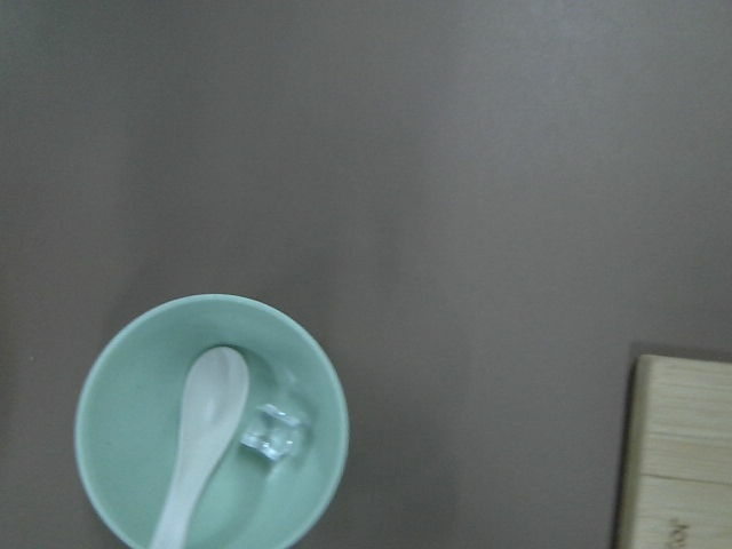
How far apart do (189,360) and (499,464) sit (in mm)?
185

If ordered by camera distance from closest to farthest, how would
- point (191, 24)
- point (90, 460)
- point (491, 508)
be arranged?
point (90, 460), point (491, 508), point (191, 24)

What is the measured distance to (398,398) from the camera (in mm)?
307

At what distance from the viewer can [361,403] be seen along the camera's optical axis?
307 millimetres

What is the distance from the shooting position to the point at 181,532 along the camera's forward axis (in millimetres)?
276

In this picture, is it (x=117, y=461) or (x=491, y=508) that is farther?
(x=491, y=508)

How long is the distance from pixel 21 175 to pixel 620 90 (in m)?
0.37

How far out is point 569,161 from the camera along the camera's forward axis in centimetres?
31.2

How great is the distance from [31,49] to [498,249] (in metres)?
0.31

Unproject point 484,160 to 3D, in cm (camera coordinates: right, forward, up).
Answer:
(6.9, 31.4, 6.7)

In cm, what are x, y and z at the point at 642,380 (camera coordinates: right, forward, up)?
(15.3, 29.4, -6.0)

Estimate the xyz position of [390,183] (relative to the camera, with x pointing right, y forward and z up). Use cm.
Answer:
(1.4, 31.5, 5.3)

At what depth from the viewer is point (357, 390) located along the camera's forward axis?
1.011 ft

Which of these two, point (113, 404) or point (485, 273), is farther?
point (485, 273)

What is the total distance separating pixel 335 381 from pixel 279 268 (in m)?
0.09

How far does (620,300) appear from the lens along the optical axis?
30.6cm

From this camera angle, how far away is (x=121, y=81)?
1.067ft

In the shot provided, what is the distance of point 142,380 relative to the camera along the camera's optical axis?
284 millimetres

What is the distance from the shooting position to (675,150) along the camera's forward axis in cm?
31.0

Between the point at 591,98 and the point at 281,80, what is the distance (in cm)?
18.6

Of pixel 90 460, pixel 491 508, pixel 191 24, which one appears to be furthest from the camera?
pixel 191 24

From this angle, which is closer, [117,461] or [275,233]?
[117,461]

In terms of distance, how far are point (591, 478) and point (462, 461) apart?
0.07m
